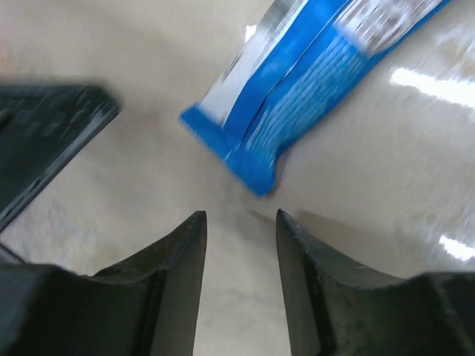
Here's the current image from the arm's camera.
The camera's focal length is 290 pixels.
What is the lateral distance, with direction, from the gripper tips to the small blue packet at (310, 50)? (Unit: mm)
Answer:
30 millimetres to the right to line up with the small blue packet at (310, 50).
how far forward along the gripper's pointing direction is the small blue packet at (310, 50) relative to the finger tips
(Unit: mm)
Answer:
40 millimetres from the fingertips.
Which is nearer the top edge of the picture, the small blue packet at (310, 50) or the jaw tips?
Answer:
The small blue packet at (310, 50) is nearer the top of the picture than the jaw tips.
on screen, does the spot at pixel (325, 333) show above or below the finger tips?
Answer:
In the image, the spot at pixel (325, 333) is below the finger tips.
